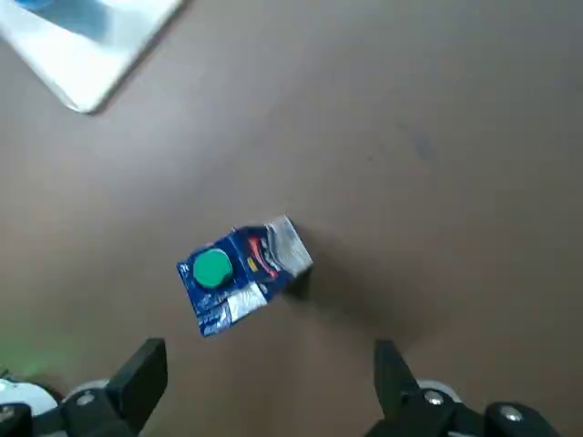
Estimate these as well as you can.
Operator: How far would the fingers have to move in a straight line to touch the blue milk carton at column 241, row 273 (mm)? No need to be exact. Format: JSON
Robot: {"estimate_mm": 157}
